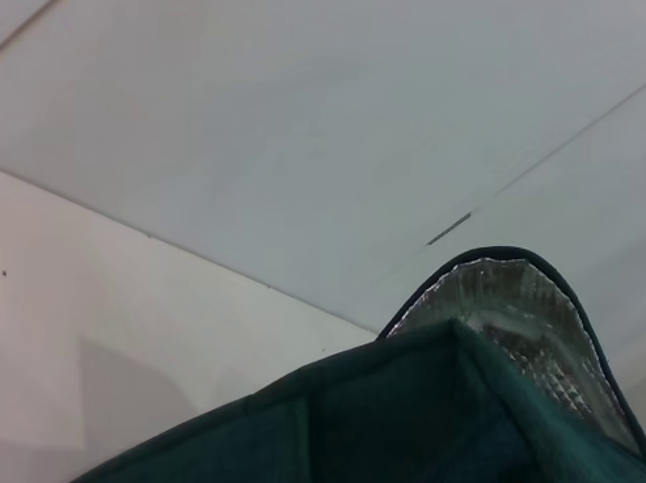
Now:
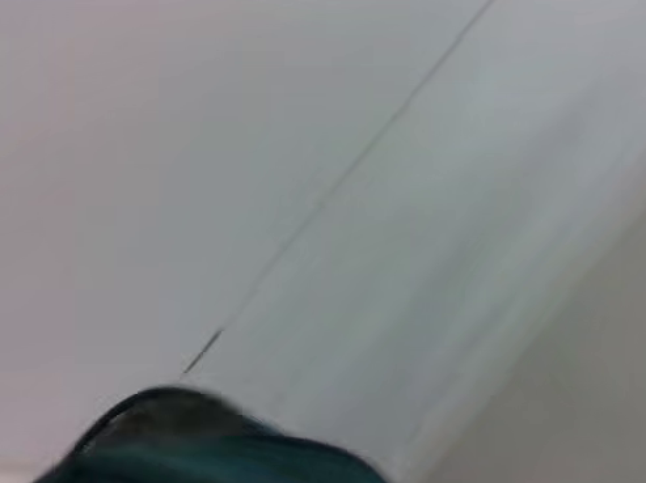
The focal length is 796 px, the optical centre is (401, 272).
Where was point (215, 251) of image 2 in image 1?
[494, 135]
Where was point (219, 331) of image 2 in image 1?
[468, 216]
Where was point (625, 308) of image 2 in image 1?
out of view
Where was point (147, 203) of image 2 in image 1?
[456, 69]
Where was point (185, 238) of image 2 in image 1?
[474, 114]
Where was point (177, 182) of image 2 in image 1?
[489, 55]
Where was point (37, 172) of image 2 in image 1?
[378, 12]
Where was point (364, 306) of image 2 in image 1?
[602, 231]
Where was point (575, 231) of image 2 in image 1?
out of view
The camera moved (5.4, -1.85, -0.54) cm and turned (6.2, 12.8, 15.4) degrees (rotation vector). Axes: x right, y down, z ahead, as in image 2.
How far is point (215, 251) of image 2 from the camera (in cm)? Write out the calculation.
In image 1: (494, 135)
Lens distortion: small
With the camera's turn undone = (494, 135) rotated by (-6.2, -12.8, -15.4) degrees = (289, 226)
Shift in x = 289 − 215 = 74 px
Pixels from centre = 289 − 401 = -112 px
Depth = (focal length × move right − pixels from centre × move ahead) ÷ shift = (796 × 5.4 − (-112) × (-0.54)) ÷ 74 = (4298.4 − 60.48) ÷ 74 = 4237.92 ÷ 74 = 57.3 cm
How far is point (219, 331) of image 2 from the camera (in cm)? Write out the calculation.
In image 1: (468, 216)
Lens distortion: small
With the camera's turn undone = (468, 216) rotated by (-6.2, -12.8, -15.4) degrees = (285, 310)
Shift in x = 285 − 219 = 66 px
Pixels from centre = 285 − 401 = -116 px
Depth = (focal length × move right − pixels from centre × move ahead) ÷ shift = (796 × 5.4 − (-116) × (-0.54)) ÷ 66 = (4298.4 − 62.64) ÷ 66 = 4235.76 ÷ 66 = 64.2 cm
